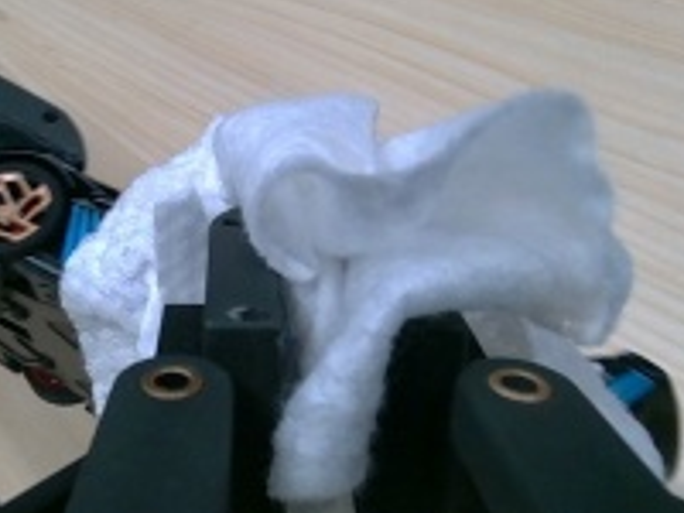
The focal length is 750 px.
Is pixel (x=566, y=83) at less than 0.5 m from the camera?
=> Yes.
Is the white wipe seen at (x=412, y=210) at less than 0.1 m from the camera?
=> Yes.
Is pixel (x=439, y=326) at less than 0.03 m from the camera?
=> No.
